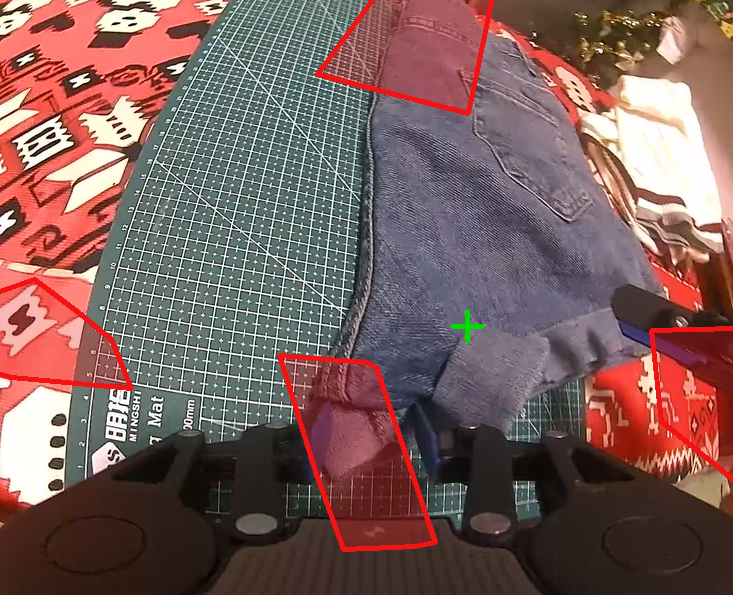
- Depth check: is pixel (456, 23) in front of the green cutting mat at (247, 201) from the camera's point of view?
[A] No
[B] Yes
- A
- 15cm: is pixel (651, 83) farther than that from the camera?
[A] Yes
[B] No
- A
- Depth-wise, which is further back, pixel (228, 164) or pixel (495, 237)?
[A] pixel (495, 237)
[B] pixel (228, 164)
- A
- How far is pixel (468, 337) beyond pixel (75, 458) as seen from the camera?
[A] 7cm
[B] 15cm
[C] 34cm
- A
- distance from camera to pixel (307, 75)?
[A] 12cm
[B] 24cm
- B
